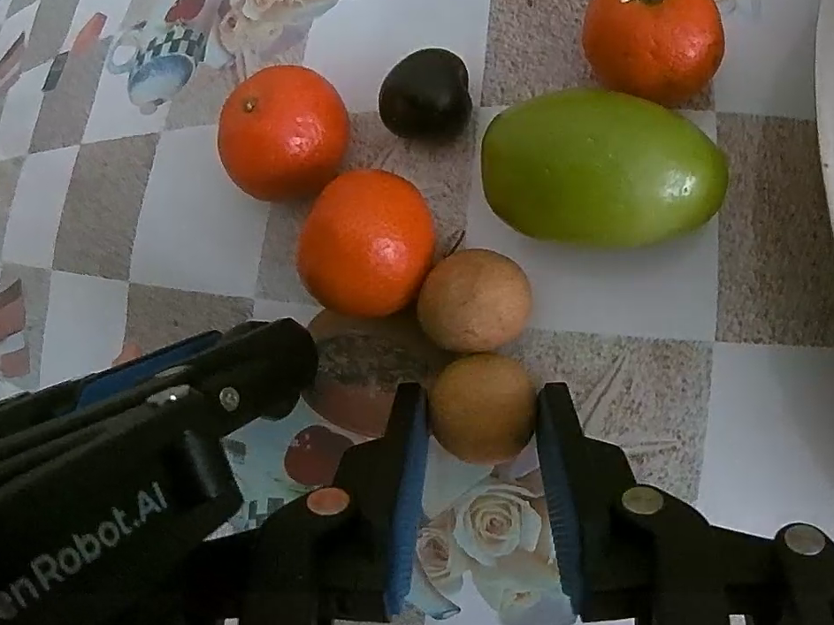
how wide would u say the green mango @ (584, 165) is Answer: Around 3.4 cm across.
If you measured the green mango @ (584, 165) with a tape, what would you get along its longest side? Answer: Maybe 5.6 cm.
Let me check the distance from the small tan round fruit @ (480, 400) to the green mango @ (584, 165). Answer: My estimate is 5.5 cm.
